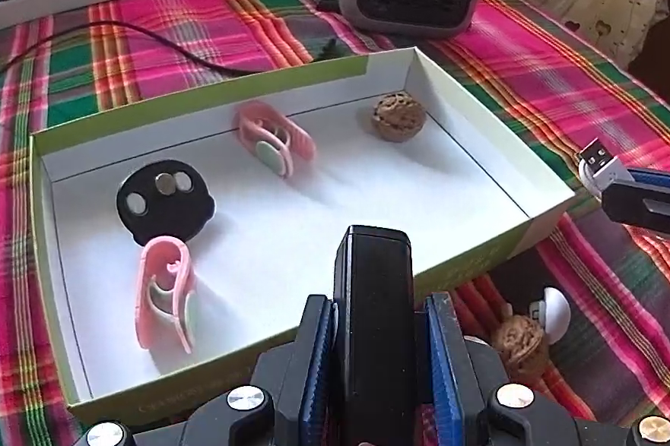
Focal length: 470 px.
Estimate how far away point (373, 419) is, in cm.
9.1
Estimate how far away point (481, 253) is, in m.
0.201
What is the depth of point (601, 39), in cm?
89.0
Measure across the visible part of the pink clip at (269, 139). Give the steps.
Physical size ≈ 2.8 cm
Endpoints: (255, 157), (287, 118)
Apparent size = sqrt((287 - 255)^2 + (157 - 118)^2) = 50 px
